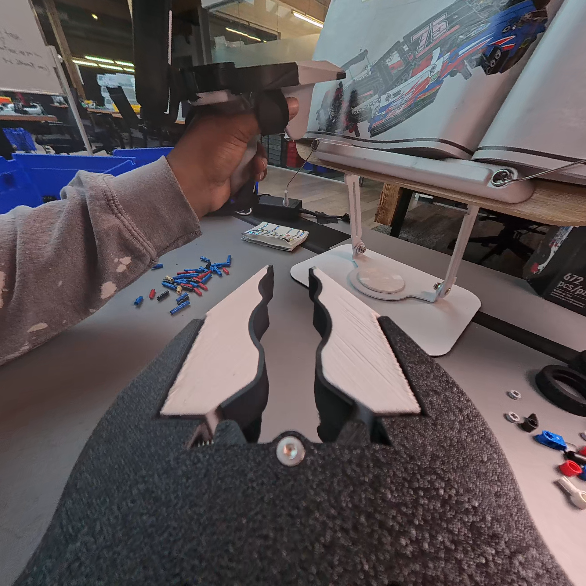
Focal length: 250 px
Where along the depth axis is the point at <434, 524>, counting from the camera, in cm? Roughly is fine. Just the number. 4
which one closer to camera, the point at <243, 38> or the grey table at pixel <95, 349>? grey table at pixel <95, 349>
farther from camera: the point at <236, 169> or the point at <172, 67>? point at <236, 169>
